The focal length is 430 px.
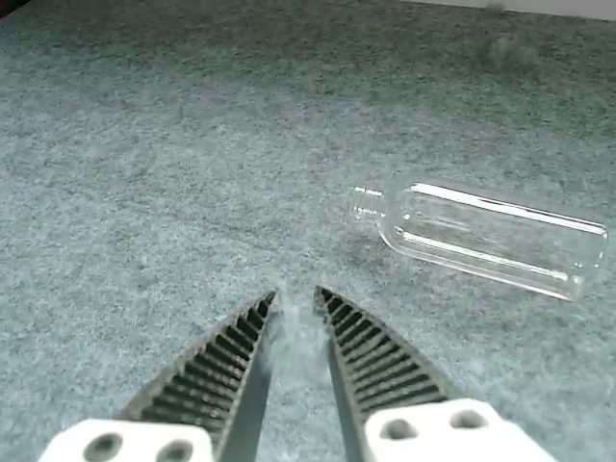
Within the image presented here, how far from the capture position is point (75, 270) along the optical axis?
0.775 ft

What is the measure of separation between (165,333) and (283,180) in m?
0.11

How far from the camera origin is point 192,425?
0.08 meters

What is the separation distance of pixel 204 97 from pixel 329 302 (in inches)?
9.85

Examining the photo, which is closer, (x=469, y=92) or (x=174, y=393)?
(x=174, y=393)

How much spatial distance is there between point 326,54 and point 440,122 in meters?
0.12

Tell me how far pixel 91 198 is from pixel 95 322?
89 millimetres

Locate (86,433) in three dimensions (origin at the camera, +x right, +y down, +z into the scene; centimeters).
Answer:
(-3.7, 3.4, 7.3)

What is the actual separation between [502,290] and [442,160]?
9.4 cm

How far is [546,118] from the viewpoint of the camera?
288 mm

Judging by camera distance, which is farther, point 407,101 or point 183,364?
point 407,101

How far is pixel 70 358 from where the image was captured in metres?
0.21

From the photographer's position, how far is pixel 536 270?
0.715 ft

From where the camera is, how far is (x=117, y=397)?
0.19 meters

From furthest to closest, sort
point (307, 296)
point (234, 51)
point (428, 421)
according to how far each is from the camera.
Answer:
point (234, 51) > point (307, 296) > point (428, 421)

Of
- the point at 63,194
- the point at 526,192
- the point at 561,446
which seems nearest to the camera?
the point at 561,446

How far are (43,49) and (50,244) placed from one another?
236 millimetres

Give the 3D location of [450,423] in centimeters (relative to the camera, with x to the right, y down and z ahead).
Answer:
(2.5, 3.4, 7.7)

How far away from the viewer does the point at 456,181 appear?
0.26 metres

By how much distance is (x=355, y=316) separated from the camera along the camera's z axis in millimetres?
117

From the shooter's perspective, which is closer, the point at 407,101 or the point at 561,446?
the point at 561,446

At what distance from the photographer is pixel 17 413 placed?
0.629 feet

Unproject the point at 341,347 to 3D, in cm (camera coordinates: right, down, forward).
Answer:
(0.8, 2.9, 10.6)
